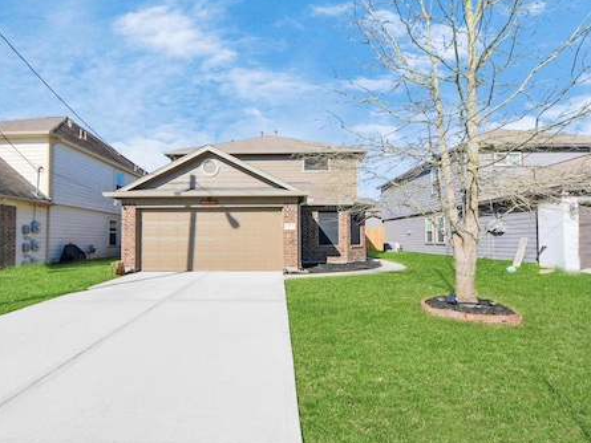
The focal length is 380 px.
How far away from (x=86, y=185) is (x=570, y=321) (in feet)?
66.4

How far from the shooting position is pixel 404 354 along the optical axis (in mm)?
4808

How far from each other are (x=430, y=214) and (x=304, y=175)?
1118cm

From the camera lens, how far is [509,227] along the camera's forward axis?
52.6ft

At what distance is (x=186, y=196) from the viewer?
13133 mm

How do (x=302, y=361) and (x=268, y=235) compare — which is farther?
(x=268, y=235)

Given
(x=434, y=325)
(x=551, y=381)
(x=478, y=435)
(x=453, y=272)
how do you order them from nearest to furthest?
(x=478, y=435) → (x=551, y=381) → (x=434, y=325) → (x=453, y=272)

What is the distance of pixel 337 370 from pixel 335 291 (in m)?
4.96

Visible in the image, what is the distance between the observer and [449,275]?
40.3 feet

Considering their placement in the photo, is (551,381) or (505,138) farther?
(505,138)

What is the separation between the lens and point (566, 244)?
1329 cm

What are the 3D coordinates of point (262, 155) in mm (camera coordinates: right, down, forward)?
(-1659, -3212, 18544)

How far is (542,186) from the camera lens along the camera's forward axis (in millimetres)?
6635

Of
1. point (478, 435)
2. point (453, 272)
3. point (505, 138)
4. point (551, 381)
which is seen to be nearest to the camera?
point (478, 435)

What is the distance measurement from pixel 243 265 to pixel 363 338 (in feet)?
27.5

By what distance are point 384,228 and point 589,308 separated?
70.8ft

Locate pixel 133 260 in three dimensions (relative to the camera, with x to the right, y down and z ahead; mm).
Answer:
(-5655, 1367, 12888)

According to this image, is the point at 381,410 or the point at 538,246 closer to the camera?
the point at 381,410

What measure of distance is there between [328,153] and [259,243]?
227 inches

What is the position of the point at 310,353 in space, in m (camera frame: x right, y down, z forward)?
(0.18, 1.68, 4.84)

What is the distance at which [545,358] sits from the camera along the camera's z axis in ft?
15.8

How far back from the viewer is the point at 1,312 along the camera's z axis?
707 centimetres

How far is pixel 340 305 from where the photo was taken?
24.8ft
